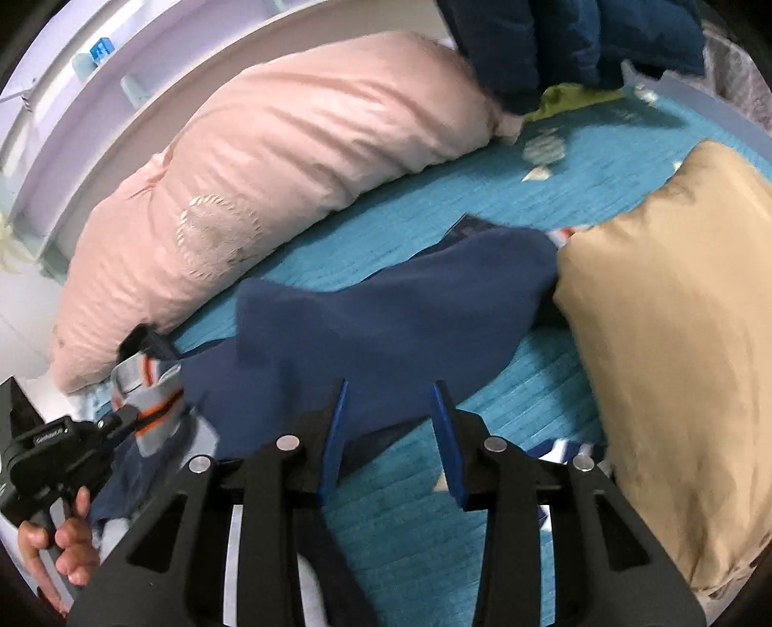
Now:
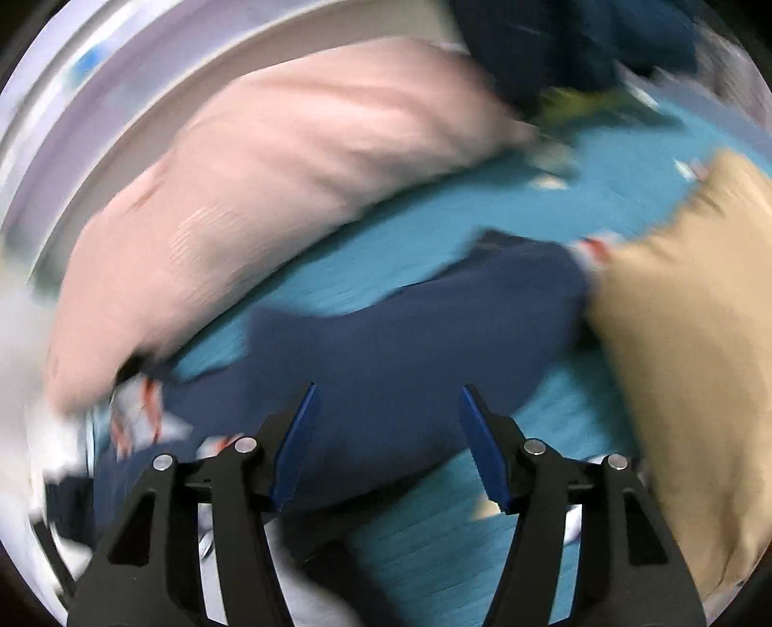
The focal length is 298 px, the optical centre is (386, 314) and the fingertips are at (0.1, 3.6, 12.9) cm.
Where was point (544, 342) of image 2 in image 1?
[515, 324]
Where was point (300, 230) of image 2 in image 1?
[294, 215]
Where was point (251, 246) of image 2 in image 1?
[249, 228]
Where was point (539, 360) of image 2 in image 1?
[509, 342]
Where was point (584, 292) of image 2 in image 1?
[552, 274]
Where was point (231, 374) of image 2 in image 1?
[227, 348]
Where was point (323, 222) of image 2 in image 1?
[316, 208]
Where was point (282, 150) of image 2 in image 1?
[279, 140]
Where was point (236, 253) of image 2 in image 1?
[235, 235]
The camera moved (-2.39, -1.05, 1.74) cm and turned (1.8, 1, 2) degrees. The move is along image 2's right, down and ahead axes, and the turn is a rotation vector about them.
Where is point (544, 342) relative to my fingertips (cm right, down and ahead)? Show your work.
Same point in image 1: (515, 324)
Lens distortion: too large to triangulate
Depth by eye ≈ 18.9 cm
Right of the camera ≈ 11.3 cm
Down from the camera ≈ 2.0 cm
From the fingertips = (right, down, depth) − fingertips = (11.3, 2.0, 18.9) − (0.1, 3.6, 12.9) = (11.2, -1.6, 6.0) cm
Would closing now pinch that exact spot? no
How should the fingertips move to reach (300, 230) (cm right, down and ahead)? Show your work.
Same point in image 1: (294, 215)
Lens distortion: too large to triangulate
Depth by eye ≈ 32.3 cm
Right of the camera ≈ -9.9 cm
Down from the camera ≈ -9.7 cm
From the fingertips = (right, down, depth) − fingertips = (-9.9, -9.7, 32.3) − (0.1, 3.6, 12.9) = (-10.0, -13.3, 19.4) cm
Would closing now pinch that exact spot? no
